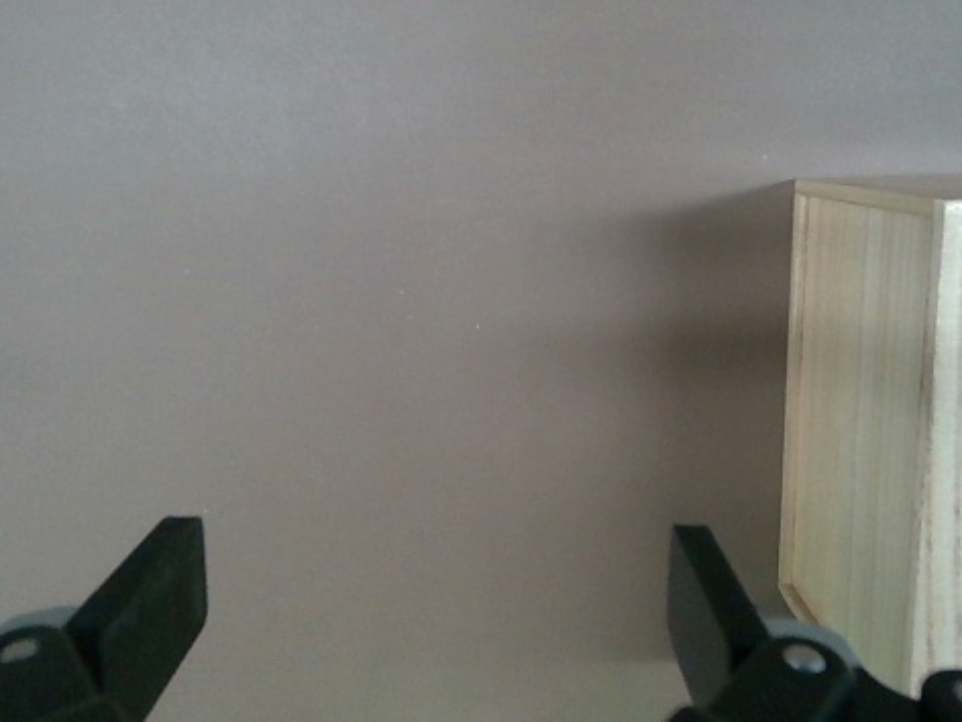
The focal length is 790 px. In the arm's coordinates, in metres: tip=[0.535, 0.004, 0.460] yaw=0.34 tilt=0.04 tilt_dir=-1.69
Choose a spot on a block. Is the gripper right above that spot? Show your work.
Block: at (958, 512)
Where the gripper would land: (484, 279)
Gap right in the picture ≈ 0.264 m
Gap up in the picture ≈ -0.106 m
Picture right, in the arm's axes = (cos(yaw), sin(yaw)) = (cos(0.34), sin(0.34)) = (0.943, 0.333)
Picture up, in the arm's axes = (-sin(yaw), cos(yaw)) = (-0.333, 0.943)
Move = gap right × picture right + gap up × picture up = 0.264 × (0.943, 0.333) + (-0.106) × (-0.333, 0.943) = (0.284, -0.012) m
Target = tip + move = (0.535, 0.004) + (0.284, -0.012) = (0.819, -0.008) m
Distance to move = √(0.284² + (-0.012)²) = 0.284 m
Lined up (within 0.02 m)? 0.284 ≥ 0.02, so no
